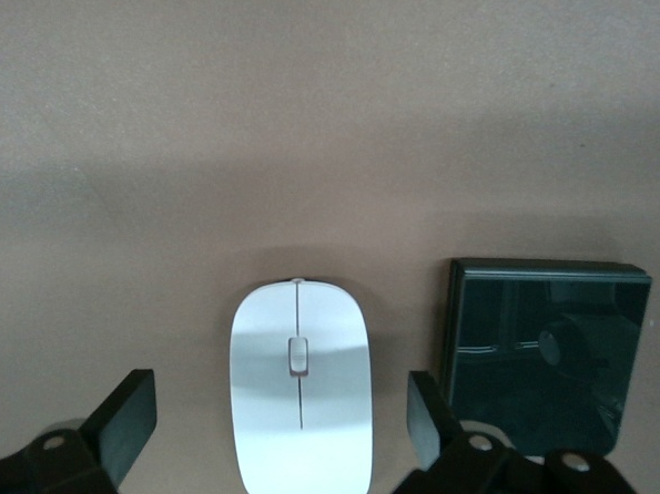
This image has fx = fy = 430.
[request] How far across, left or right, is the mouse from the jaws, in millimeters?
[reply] 7 mm right
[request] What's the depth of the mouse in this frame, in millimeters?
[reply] 169 mm
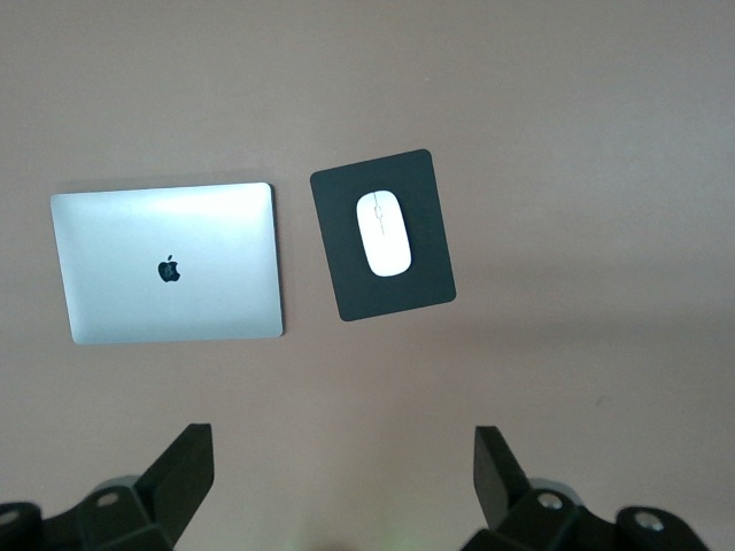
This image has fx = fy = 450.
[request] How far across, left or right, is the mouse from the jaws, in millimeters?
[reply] 23 mm right
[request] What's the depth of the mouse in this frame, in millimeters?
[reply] 584 mm
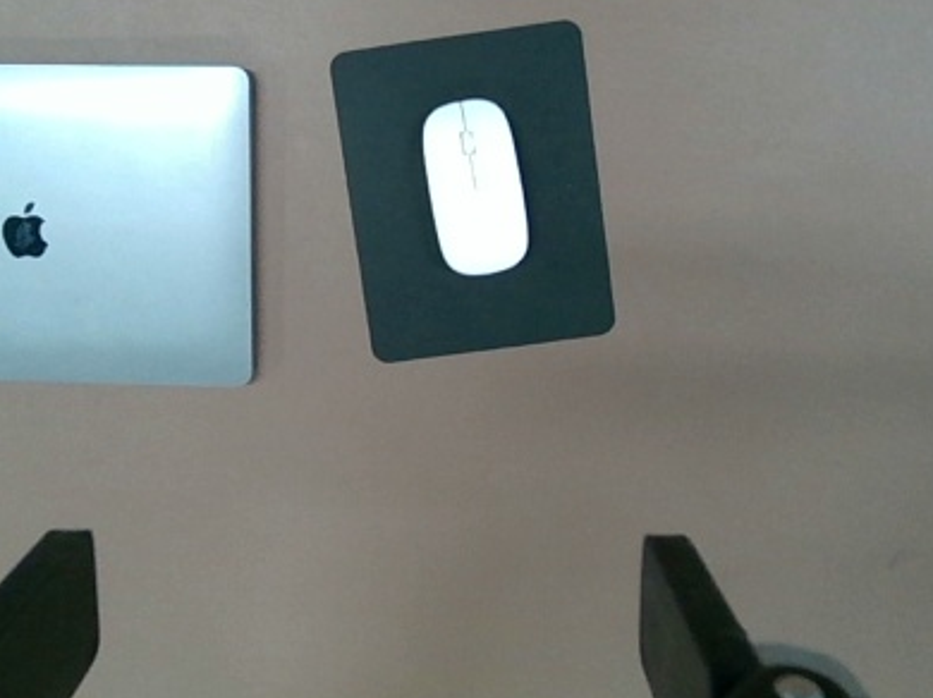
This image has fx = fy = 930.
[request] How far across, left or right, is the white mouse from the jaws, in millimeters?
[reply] 37 mm right
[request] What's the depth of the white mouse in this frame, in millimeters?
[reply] 592 mm
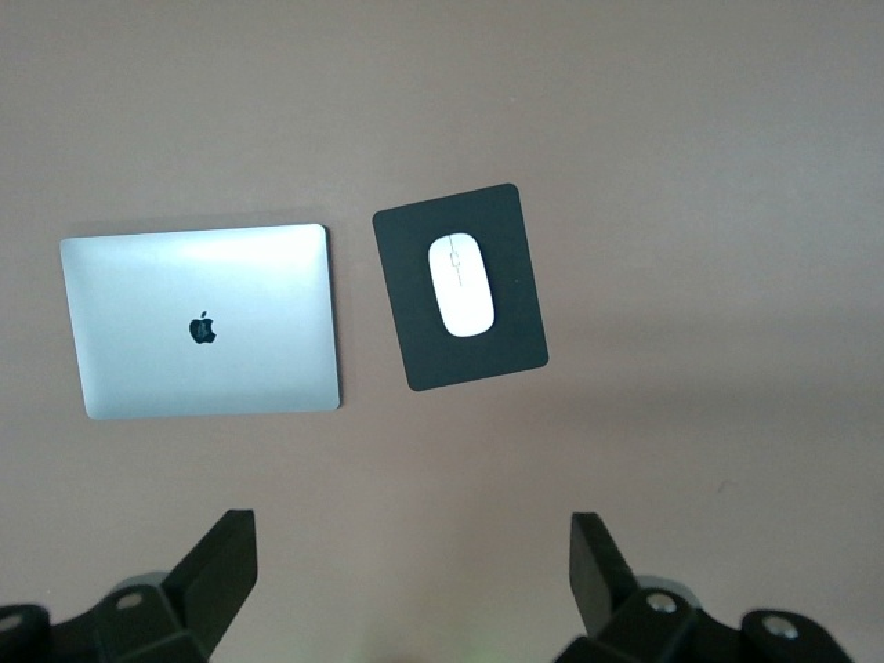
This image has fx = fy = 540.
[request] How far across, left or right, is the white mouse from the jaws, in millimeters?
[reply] 23 mm right
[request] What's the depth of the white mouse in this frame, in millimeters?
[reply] 584 mm
